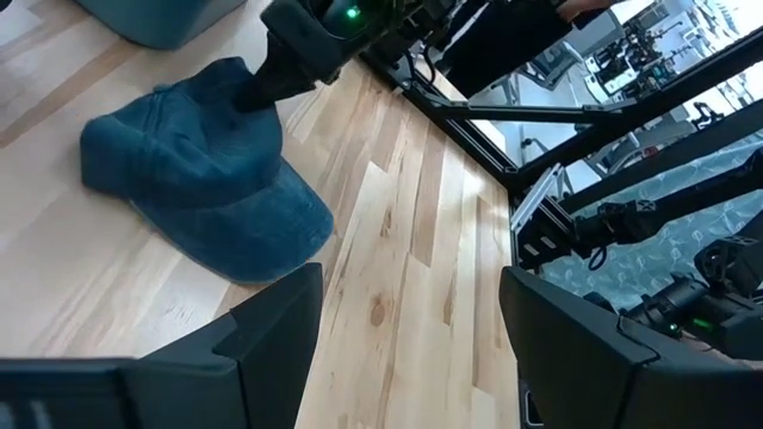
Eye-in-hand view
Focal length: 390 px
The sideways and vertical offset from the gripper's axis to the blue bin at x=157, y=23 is 22 centimeters to the left and 10 centimeters up.
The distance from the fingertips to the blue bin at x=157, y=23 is 37 centimeters.
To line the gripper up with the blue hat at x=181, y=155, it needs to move 17 centimeters to the left.
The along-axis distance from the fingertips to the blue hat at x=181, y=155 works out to 20 centimeters.
